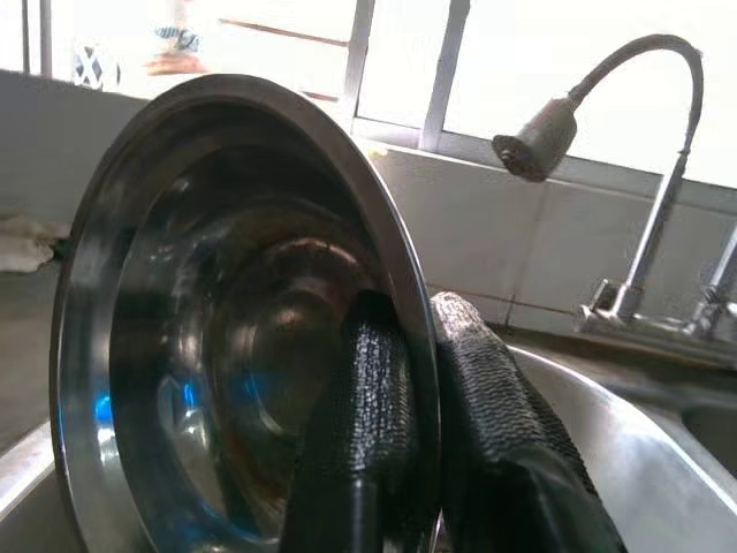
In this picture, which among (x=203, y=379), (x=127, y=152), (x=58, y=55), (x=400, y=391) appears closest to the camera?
(x=400, y=391)

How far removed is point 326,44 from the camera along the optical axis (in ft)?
2.563

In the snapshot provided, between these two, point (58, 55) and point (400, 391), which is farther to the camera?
point (58, 55)

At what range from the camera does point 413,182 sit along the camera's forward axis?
57.5cm

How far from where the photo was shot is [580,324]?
48.7 cm

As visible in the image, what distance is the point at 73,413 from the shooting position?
15.3 centimetres

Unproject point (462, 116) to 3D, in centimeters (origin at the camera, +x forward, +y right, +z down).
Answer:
(62.9, 12.6, -20.9)

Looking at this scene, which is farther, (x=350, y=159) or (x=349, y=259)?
(x=349, y=259)

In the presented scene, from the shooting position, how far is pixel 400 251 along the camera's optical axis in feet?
0.251

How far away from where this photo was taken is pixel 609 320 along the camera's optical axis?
0.480 metres

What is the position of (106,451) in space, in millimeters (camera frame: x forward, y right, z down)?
(156, -87, 59)

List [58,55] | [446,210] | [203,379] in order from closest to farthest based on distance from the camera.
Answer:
[203,379], [446,210], [58,55]

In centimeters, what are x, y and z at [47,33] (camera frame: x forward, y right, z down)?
(66.9, -45.7, -34.1)

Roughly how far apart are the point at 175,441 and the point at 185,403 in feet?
0.042

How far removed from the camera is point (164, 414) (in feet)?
0.538

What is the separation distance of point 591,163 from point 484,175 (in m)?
0.163

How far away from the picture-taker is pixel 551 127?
328 mm

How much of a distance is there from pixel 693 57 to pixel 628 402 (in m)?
0.322

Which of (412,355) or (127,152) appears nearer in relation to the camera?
(412,355)

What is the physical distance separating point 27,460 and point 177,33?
77.4 centimetres

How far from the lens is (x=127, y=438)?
16.0 cm

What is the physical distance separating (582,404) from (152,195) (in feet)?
1.580
